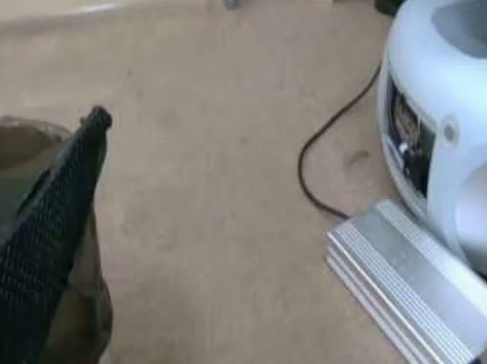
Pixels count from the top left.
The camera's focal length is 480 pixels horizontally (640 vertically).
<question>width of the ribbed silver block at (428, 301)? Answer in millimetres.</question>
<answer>About 133 mm</answer>
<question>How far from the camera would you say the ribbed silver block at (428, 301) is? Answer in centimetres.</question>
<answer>About 61.0 cm</answer>
